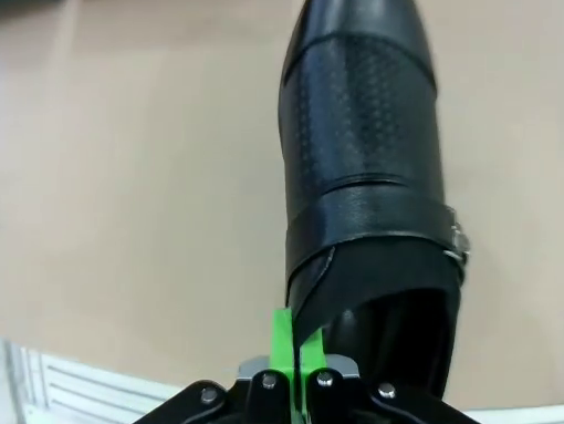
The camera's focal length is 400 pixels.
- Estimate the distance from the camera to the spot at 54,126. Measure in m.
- approximately 0.343 m
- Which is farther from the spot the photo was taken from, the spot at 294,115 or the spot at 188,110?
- the spot at 188,110
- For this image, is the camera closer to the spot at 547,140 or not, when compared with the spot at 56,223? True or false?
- true
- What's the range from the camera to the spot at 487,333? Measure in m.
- approximately 0.275 m
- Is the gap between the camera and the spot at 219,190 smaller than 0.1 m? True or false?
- false
